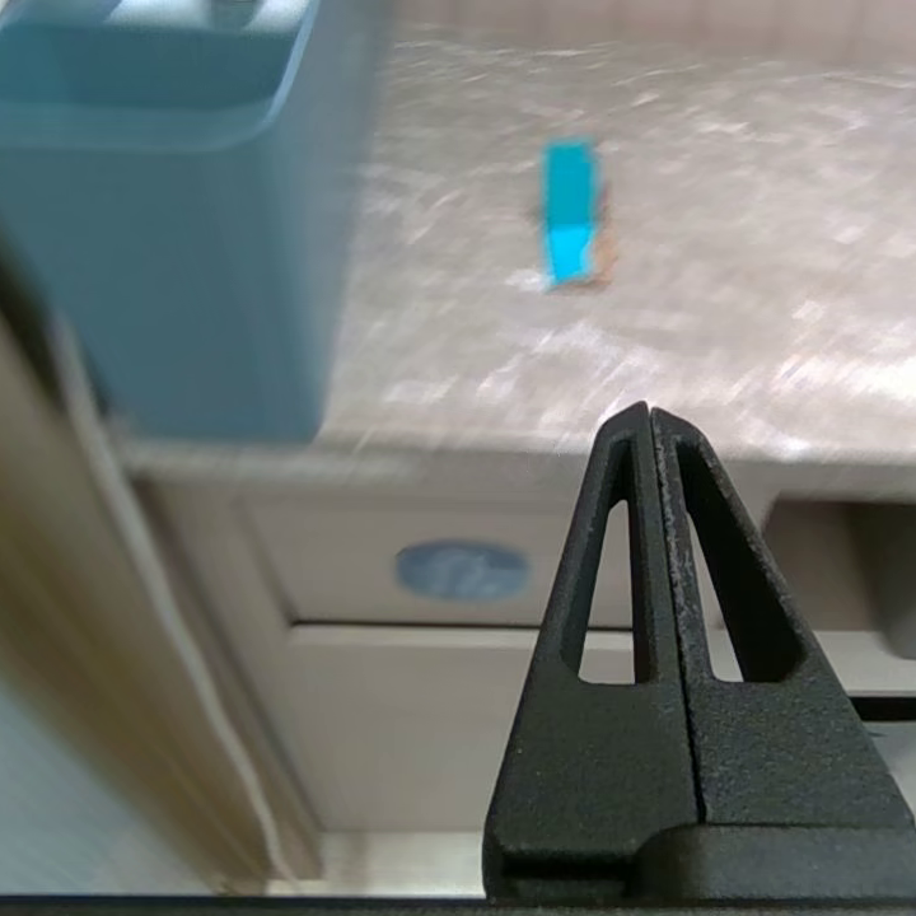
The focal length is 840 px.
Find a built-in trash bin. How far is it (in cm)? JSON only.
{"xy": [464, 570], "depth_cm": 64.1}
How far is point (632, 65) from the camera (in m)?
0.751
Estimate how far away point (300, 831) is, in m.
1.013
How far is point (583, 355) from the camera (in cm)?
50.3
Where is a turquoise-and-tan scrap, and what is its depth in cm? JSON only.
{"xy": [570, 230], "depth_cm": 57.5}
